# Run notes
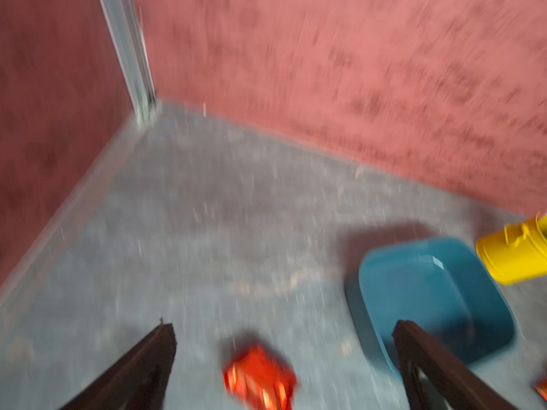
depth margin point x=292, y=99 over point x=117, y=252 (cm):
12.6
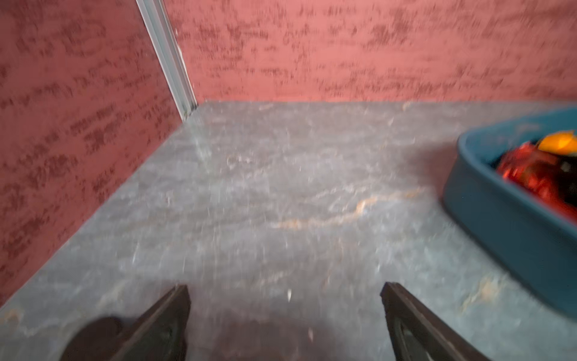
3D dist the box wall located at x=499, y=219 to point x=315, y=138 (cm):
22.5
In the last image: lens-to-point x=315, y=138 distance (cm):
32.5
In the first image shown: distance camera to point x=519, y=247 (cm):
38.3
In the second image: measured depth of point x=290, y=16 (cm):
36.3
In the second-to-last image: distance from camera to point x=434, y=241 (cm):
38.1
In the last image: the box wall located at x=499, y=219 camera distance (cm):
15.6
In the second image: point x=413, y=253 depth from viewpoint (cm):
18.2
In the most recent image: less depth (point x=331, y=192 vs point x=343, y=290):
point x=343, y=290
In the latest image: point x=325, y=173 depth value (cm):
26.6
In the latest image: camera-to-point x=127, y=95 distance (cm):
34.4
